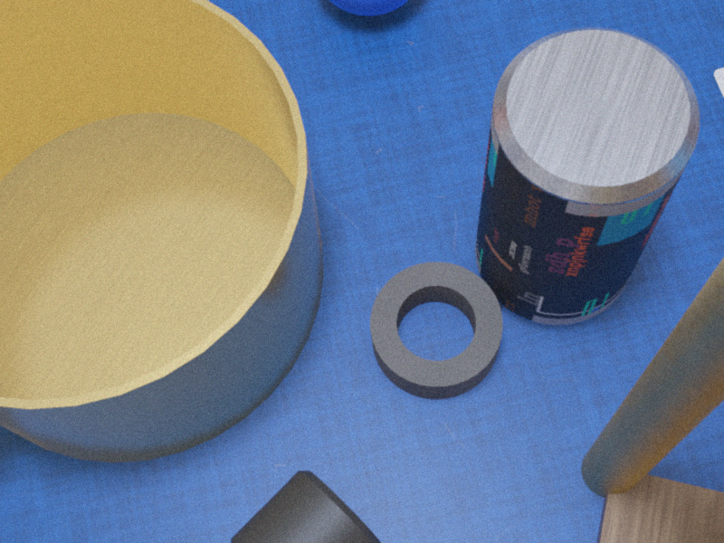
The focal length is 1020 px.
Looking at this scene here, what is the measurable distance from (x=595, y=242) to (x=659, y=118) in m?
0.047

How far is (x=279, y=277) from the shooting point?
34.7 centimetres

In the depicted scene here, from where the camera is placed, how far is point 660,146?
1.047ft

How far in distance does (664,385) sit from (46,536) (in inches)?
10.07

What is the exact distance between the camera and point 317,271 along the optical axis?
0.414 m

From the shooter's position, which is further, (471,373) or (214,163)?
(214,163)

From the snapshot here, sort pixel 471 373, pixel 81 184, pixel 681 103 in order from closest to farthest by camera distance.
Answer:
pixel 681 103
pixel 471 373
pixel 81 184

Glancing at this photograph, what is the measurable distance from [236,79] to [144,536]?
0.187 m

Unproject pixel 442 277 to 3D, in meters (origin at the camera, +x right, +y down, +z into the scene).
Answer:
(0.033, 0.002, 0.417)

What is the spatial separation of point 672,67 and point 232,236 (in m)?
0.202

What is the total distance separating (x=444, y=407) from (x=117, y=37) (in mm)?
203

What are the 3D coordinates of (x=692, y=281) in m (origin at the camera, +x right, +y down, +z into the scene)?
(0.140, 0.004, 0.431)

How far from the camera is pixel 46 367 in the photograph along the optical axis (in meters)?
0.427

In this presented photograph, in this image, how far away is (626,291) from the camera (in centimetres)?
43.1

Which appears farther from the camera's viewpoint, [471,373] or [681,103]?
[471,373]

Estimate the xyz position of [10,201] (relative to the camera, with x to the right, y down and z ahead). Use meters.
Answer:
(-0.158, -0.031, 0.458)

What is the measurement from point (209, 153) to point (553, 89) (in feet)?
0.612

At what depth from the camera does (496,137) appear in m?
0.330

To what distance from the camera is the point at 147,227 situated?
1.474 ft

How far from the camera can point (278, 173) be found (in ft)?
1.497

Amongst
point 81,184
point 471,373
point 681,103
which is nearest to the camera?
point 681,103

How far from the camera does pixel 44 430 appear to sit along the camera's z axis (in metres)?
0.359

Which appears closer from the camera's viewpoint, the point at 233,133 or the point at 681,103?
the point at 681,103
